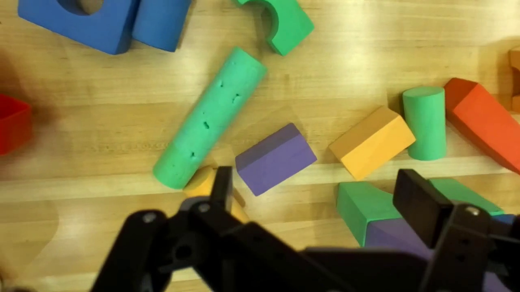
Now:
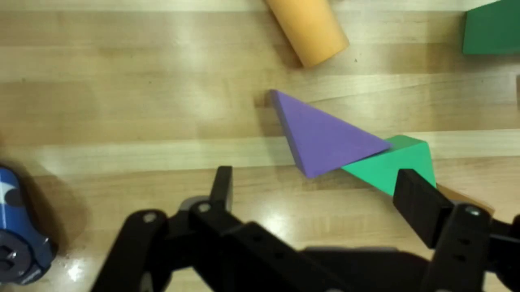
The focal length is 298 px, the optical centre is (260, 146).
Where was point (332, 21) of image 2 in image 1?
hidden
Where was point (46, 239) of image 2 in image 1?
out of view
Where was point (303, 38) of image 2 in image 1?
hidden
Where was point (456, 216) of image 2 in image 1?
on the gripper
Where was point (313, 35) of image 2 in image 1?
hidden
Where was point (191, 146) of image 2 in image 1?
hidden
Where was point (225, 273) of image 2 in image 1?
on the gripper
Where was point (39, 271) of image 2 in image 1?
out of view
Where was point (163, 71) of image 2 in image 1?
hidden
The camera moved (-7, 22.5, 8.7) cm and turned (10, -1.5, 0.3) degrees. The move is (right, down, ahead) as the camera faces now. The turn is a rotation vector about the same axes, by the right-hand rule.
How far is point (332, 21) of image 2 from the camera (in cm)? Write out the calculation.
Same point in image 1: hidden, so can't triangulate
Depth: about 21.5 cm
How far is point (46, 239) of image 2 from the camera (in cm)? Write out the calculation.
Same point in image 1: out of view, so can't triangulate
Depth: about 23.5 cm
